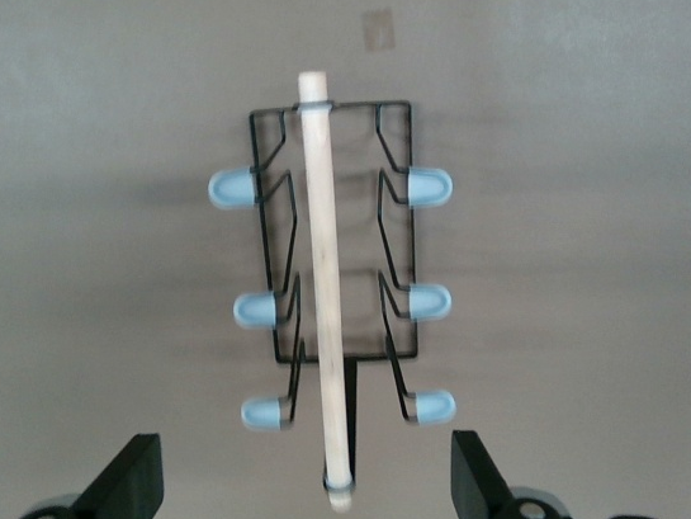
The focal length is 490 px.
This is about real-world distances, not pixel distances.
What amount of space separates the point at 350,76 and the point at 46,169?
27.0cm

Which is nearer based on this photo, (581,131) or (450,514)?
(581,131)

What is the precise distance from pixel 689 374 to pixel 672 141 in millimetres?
217

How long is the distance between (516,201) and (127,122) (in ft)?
1.084

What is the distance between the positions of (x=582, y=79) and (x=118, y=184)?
1.278 ft

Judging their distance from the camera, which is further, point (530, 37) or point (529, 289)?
point (529, 289)

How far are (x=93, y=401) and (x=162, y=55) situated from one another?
0.332m

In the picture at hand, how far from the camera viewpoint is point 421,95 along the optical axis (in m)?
0.391

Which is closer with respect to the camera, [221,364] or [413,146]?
[413,146]

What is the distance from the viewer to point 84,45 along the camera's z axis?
384 mm

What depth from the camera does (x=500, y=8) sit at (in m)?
0.371

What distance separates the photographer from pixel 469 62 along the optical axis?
0.383 m

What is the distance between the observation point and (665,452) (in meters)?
0.479

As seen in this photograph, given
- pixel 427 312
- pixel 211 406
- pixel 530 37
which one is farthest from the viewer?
pixel 211 406

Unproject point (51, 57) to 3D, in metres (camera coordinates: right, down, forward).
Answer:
(-0.237, -0.162, 0.387)

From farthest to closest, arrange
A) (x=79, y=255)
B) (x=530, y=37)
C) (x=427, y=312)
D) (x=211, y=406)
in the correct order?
(x=211, y=406) > (x=79, y=255) > (x=530, y=37) > (x=427, y=312)

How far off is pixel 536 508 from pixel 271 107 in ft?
1.164

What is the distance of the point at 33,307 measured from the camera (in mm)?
450

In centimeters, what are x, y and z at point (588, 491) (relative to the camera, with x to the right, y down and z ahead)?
(24.4, 23.3, 49.4)

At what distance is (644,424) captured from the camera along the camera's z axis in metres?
0.471

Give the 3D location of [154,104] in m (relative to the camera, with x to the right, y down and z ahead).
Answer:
(-0.156, -0.126, 0.397)

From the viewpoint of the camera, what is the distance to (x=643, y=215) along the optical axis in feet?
1.359

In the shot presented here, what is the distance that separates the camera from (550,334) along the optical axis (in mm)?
447
